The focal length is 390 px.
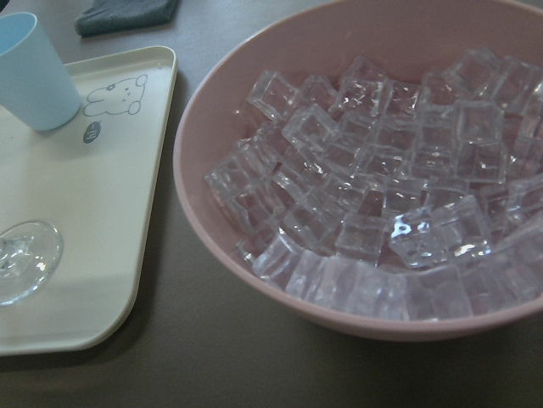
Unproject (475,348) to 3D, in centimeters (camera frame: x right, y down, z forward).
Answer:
(10.6, 7.4, 20.5)

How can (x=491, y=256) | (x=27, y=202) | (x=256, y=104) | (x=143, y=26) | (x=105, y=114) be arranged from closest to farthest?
(x=491, y=256), (x=256, y=104), (x=27, y=202), (x=105, y=114), (x=143, y=26)

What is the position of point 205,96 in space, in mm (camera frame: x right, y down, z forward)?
(-38, -63, 226)

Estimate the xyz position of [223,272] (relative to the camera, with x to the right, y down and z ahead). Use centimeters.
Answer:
(-3.2, 4.4, 26.1)

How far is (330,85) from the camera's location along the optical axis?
0.858 ft

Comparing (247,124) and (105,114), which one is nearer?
(247,124)

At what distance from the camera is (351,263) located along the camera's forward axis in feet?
0.56

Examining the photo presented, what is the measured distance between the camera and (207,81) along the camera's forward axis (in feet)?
0.74

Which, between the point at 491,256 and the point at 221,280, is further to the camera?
the point at 221,280

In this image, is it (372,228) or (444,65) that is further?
(444,65)

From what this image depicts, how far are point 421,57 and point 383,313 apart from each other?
0.17m

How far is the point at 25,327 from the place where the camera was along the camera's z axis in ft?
0.87

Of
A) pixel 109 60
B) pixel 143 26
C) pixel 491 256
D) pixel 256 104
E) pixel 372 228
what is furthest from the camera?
pixel 143 26

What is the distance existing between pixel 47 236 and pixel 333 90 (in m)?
0.24

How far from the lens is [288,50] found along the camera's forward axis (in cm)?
25.0

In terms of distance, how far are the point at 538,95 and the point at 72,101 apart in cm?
38.3

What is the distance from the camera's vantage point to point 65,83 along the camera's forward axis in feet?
1.23

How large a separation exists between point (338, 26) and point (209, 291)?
0.19 metres

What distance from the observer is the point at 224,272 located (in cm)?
26.0

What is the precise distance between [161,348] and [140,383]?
2.2 cm

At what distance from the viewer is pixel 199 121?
0.22 meters

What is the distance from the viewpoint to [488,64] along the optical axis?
22.3 cm

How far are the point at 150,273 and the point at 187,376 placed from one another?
0.251 feet
